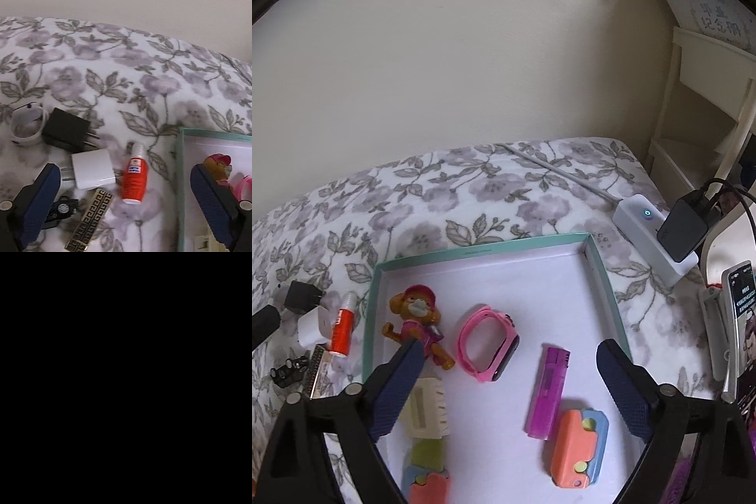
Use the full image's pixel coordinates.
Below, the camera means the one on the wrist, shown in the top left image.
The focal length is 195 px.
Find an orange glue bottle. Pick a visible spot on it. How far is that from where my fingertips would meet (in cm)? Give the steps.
Where the fingertips would meet: at (123, 165), depth ≈ 13.1 cm
Orange glue bottle: at (134, 179), depth ≈ 20.8 cm
Forward = object depth - fingertip depth = 20.8 - 13.1 = 7.7 cm
Right of the fingertips ≈ 1.2 cm
Down from the fingertips ≈ 3.7 cm
Total distance = sqrt(forward^2 + right^2 + down^2) = sqrt(7.7^2 + 1.2^2 + 3.7^2) = 8.6 cm
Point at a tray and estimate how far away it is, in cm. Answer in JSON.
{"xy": [180, 182], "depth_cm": 21.1}
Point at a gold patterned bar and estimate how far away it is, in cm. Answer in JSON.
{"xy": [90, 221], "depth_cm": 17.9}
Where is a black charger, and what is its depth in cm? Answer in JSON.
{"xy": [66, 133], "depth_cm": 22.0}
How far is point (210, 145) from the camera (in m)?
0.265
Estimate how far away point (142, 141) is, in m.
0.258
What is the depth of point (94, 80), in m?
0.307
